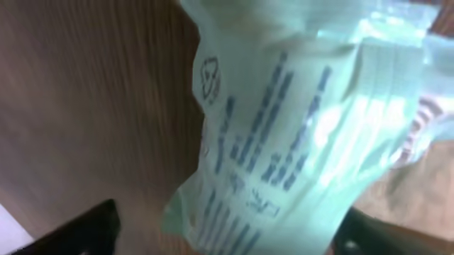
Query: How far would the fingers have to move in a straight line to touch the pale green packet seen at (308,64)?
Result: 73 mm
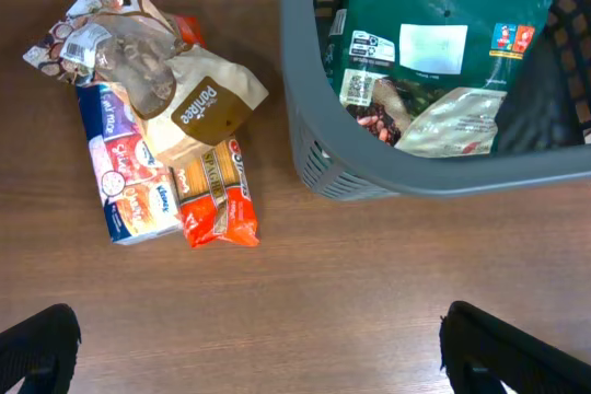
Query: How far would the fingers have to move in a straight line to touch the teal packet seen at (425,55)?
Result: 332 mm
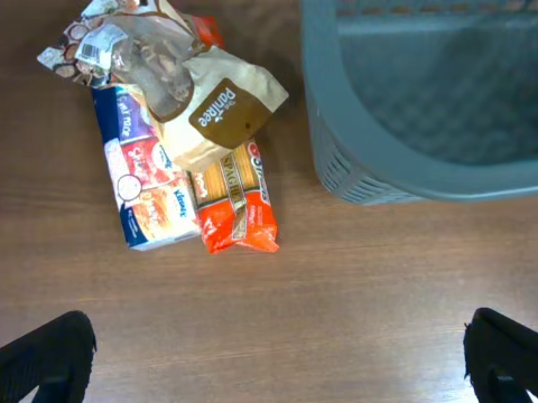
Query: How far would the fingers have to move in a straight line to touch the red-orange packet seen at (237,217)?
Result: 294 mm
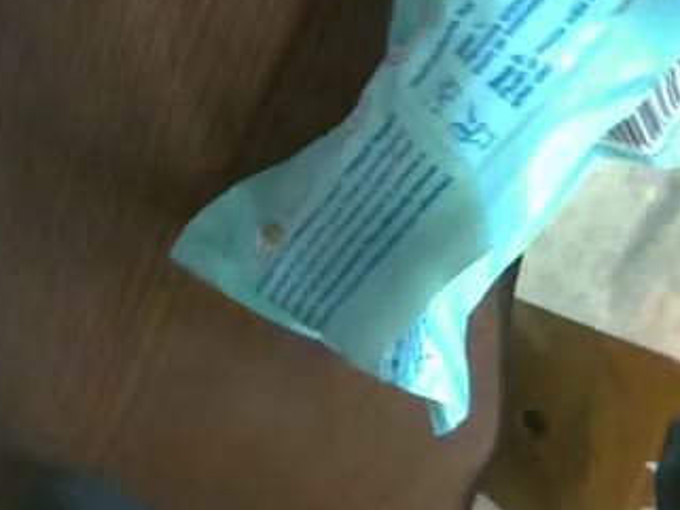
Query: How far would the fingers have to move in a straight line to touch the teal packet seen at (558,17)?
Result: 73 mm
